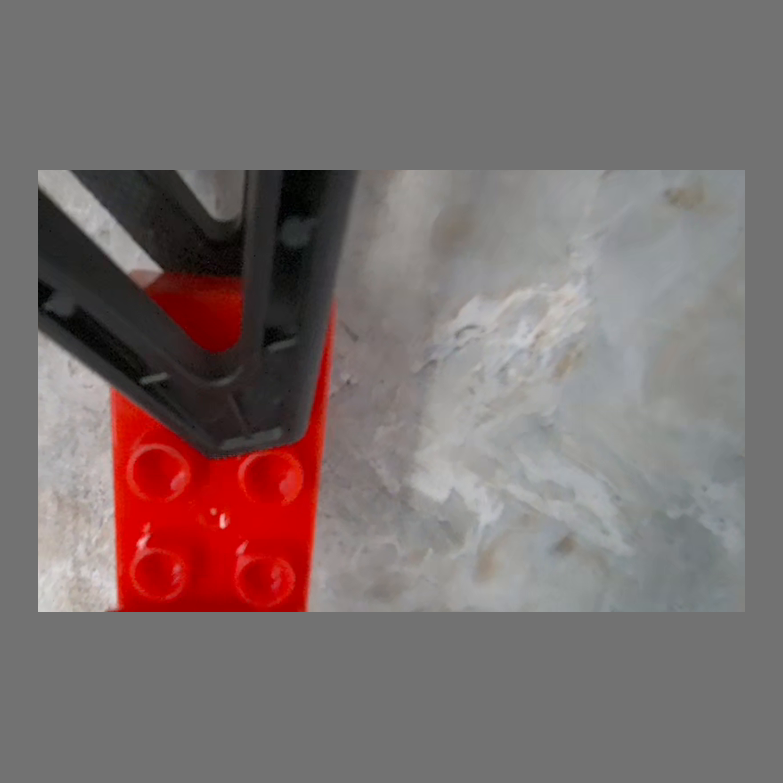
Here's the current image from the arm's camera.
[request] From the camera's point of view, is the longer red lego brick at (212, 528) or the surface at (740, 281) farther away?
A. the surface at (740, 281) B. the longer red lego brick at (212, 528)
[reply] A
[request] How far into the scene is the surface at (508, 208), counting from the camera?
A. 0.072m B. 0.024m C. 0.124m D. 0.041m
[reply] C
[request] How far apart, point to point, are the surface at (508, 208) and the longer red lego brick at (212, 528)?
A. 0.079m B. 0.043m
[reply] A
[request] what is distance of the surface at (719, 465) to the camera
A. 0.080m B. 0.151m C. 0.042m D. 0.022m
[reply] B
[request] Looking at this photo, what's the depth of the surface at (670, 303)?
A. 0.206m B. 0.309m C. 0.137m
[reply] C
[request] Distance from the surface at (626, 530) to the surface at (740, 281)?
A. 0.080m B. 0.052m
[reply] B
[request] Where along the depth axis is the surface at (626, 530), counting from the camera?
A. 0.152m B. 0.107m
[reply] A
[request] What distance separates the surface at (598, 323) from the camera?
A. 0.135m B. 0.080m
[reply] A
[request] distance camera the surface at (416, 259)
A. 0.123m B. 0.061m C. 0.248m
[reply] A
